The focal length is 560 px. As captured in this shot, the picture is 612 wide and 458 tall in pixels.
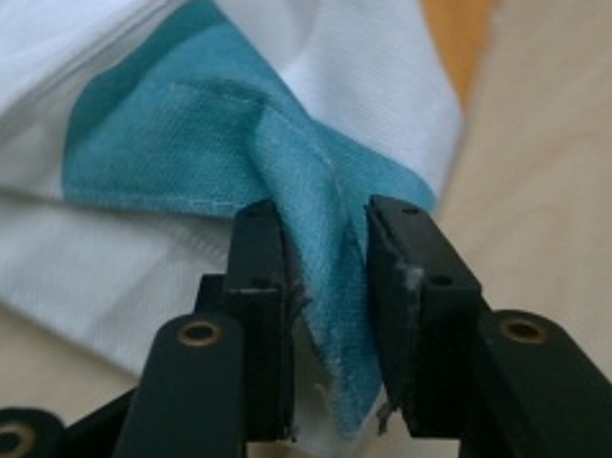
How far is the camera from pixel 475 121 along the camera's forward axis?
15.2cm

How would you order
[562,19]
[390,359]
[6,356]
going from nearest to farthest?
[390,359]
[6,356]
[562,19]

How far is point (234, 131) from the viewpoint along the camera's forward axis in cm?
10.8

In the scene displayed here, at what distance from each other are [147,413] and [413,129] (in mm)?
97

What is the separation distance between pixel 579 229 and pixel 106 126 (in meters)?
0.116

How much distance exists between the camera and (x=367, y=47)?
143 millimetres

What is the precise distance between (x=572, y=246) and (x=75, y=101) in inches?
4.80

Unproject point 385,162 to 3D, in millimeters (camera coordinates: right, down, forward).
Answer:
(18, -15, 125)

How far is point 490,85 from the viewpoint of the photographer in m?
0.159

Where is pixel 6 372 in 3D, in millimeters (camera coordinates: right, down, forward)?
(-58, 28, 106)

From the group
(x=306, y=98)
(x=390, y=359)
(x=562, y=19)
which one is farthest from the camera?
(x=562, y=19)

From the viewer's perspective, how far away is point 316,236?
0.096 metres

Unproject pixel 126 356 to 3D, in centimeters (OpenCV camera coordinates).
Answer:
(-3.0, 2.1, 9.1)

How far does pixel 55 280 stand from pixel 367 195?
2.47 inches

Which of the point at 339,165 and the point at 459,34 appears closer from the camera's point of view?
the point at 339,165

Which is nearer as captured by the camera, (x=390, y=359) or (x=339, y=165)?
(x=390, y=359)

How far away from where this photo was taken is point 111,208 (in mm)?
105

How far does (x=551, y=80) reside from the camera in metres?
0.164

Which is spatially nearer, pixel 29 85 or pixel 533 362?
pixel 533 362

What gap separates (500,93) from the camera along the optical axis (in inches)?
6.25

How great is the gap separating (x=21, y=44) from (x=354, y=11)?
0.275 ft

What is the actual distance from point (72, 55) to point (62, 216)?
0.036 metres

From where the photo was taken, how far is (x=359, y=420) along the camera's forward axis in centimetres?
9.1
